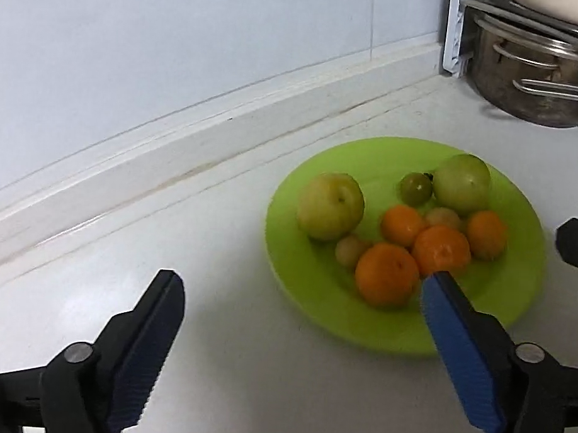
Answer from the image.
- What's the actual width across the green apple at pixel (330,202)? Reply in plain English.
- A grasp on the green apple at pixel (330,202) requires a jaw opening of about 4.8 centimeters.
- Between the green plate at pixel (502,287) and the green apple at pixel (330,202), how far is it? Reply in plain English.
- A string stretched from the green apple at pixel (330,202) to the green plate at pixel (502,287) would measure 13.9 centimeters.
